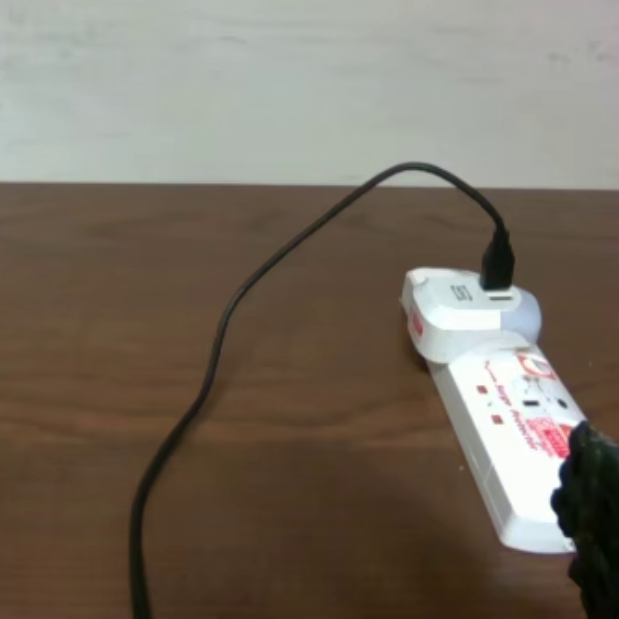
If someone wants the gripper to back off from the white adapter, which way, right or left, should they move it in the camera's view? -> left
If objects in the photo were listed from top to bottom, which of the white adapter or the black plug would come earlier? -> the black plug
